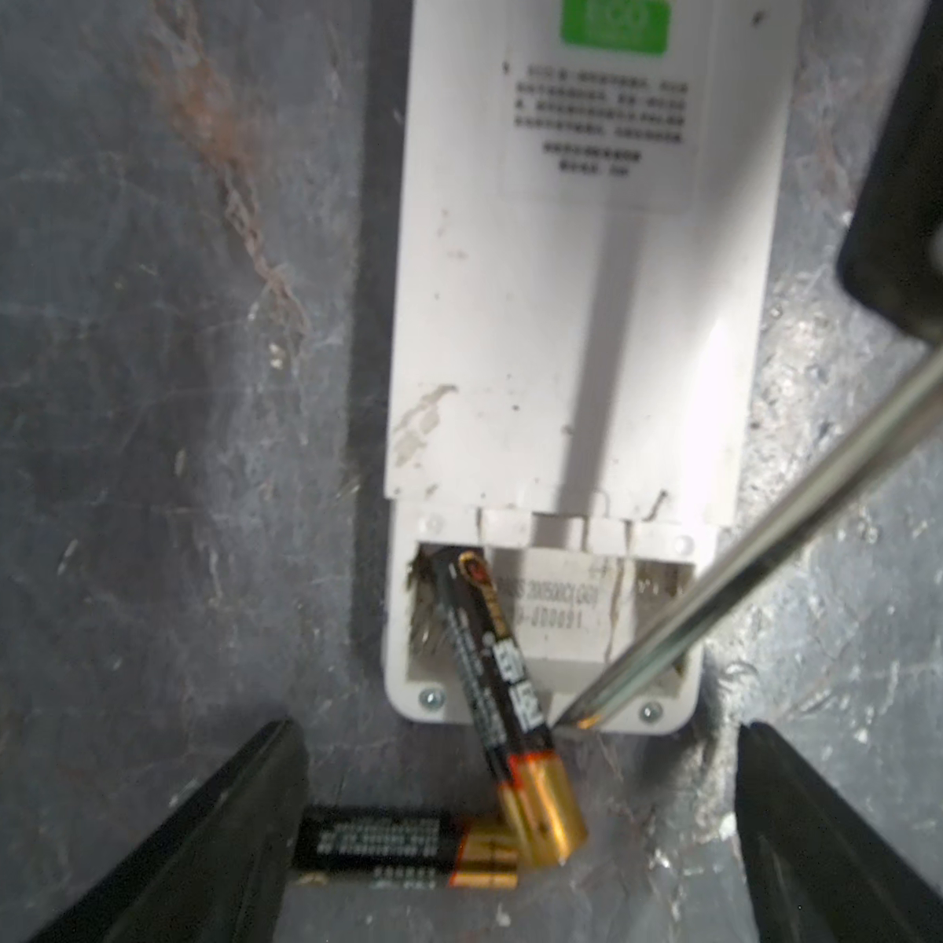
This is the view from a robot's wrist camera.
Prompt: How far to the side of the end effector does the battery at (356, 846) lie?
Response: Left: 2.7 cm

